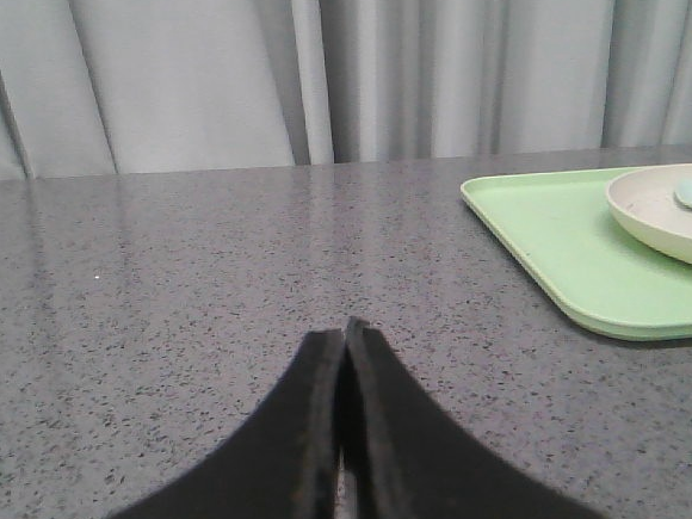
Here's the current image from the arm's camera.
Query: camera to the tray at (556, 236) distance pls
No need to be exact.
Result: Around 424 millimeters
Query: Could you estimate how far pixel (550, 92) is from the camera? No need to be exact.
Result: Around 627 millimeters
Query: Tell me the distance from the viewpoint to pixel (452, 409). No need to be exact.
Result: Around 257 millimeters
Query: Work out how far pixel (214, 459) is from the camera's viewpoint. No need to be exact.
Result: Around 69 millimeters
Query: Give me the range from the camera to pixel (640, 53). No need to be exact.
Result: Around 616 millimeters
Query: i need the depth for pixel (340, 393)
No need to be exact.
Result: Around 97 millimeters
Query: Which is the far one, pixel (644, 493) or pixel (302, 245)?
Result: Pixel (302, 245)
